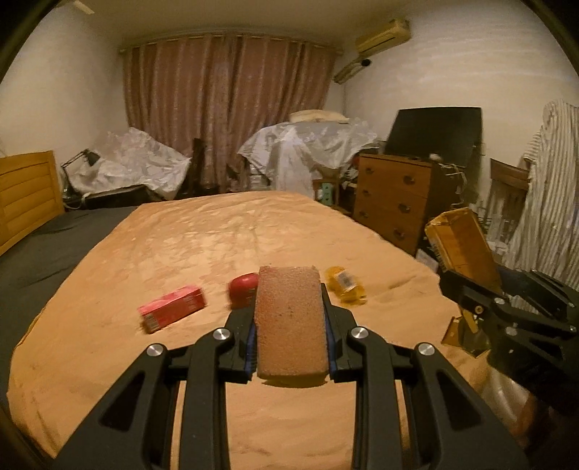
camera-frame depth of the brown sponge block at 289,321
9.1 centimetres
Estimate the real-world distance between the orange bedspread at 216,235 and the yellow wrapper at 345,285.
51.8 centimetres
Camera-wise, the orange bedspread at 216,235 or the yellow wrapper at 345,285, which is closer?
the yellow wrapper
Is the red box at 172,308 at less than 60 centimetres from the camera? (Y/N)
Y
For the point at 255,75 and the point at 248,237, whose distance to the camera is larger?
the point at 255,75
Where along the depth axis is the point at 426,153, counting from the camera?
130.6 centimetres
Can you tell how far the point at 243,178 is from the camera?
240.1 centimetres
